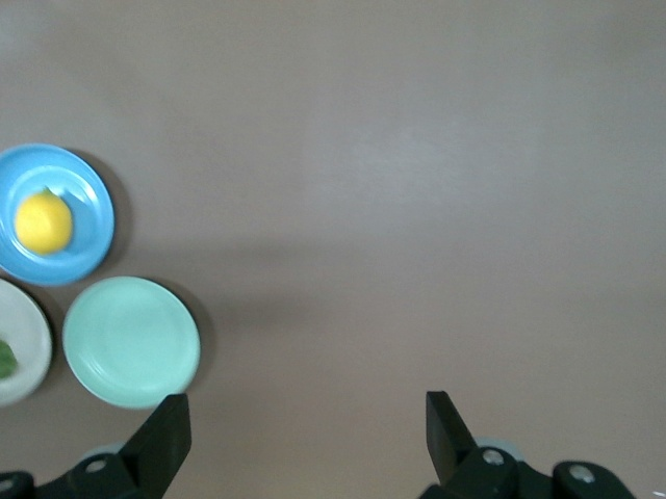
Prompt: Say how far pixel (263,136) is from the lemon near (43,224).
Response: around 31.5 cm

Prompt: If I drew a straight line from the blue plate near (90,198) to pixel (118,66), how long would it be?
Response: around 19.0 cm

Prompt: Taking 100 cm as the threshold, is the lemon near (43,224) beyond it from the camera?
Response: no

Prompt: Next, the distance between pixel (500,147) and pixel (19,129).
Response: around 68.7 cm

